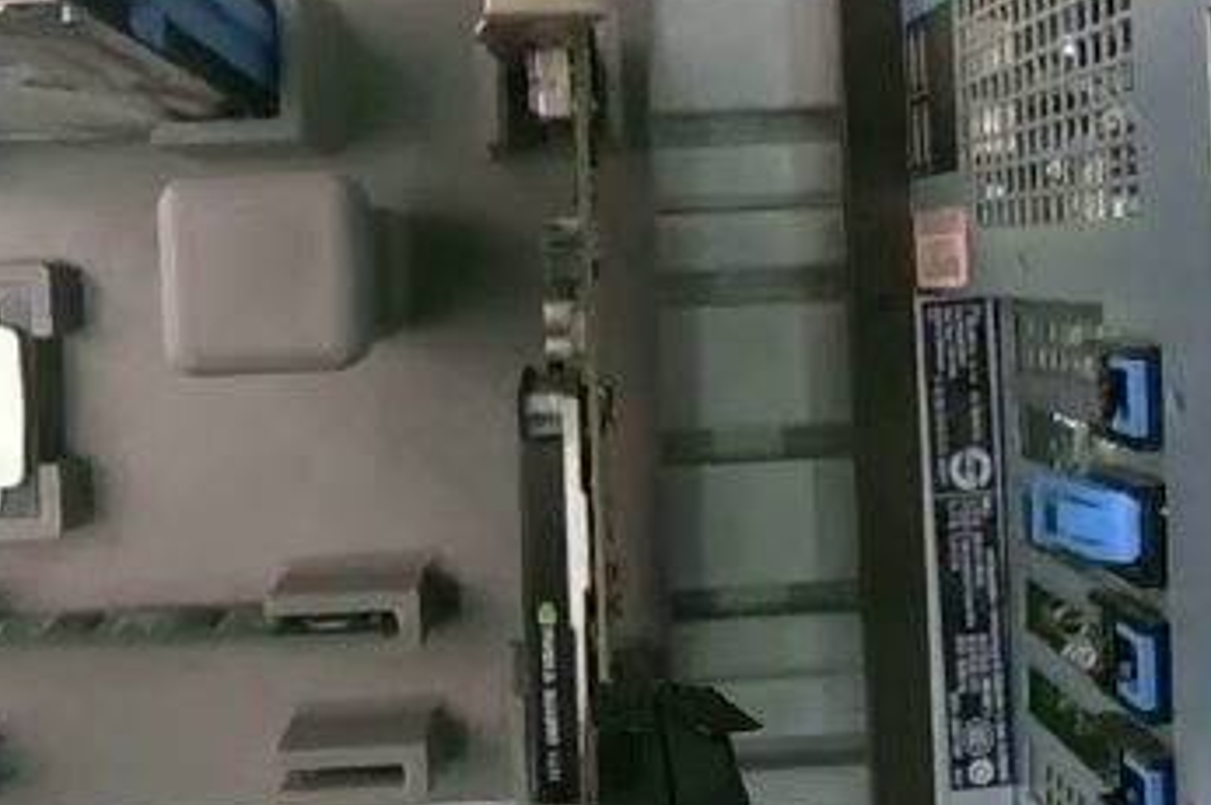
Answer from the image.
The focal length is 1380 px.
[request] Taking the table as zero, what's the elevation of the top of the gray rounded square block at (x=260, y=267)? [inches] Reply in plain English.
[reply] Its top is 5.8 inches up.
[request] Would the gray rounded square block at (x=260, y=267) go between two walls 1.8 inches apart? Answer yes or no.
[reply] Yes
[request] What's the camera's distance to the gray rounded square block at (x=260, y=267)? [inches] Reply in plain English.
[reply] It's about 7.9 inches away.
